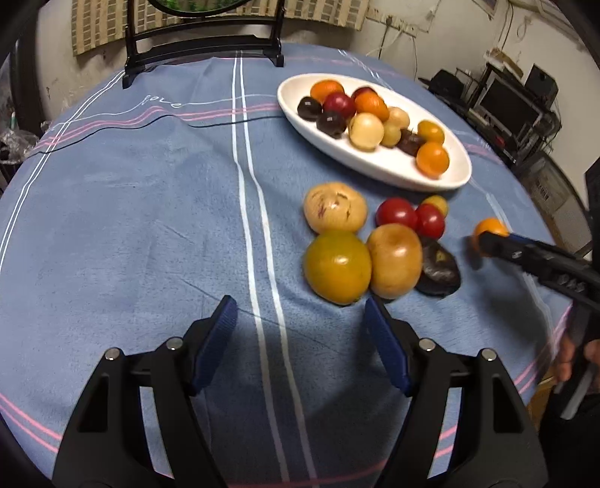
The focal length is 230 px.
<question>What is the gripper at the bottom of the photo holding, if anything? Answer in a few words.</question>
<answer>Nothing</answer>
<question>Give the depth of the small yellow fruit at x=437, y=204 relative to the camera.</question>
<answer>17.6 cm.</answer>
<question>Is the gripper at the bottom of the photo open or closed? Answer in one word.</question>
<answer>Open</answer>
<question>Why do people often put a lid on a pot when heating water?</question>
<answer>A lid traps heat and steam, so the water boils faster.</answer>
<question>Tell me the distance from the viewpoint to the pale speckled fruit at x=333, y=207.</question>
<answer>13.6 cm.</answer>
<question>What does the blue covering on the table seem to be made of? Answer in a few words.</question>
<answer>Fabric</answer>
